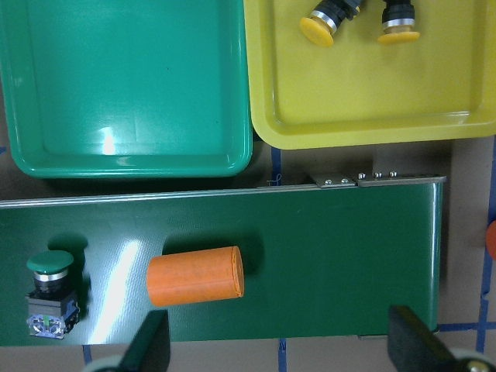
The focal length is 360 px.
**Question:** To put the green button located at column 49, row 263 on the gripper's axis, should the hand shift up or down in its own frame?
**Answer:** down

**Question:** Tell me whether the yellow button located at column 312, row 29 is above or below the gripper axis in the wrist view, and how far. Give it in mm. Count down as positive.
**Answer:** -187

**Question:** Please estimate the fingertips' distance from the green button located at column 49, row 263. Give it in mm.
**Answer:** 266

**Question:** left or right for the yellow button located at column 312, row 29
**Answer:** right

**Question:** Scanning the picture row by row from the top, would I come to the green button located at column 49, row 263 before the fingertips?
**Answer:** yes

